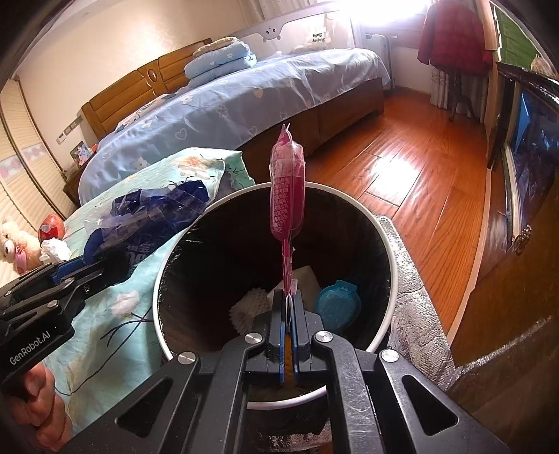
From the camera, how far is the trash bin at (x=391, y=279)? 12.9 cm
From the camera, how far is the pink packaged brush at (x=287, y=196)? 9.3 cm
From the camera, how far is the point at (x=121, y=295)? 15.1 cm
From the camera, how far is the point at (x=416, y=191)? 77.2 cm
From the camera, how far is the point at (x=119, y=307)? 14.2 cm
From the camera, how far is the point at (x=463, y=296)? 46.9 cm
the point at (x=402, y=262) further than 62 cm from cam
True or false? false
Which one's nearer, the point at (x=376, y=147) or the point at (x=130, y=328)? the point at (x=130, y=328)
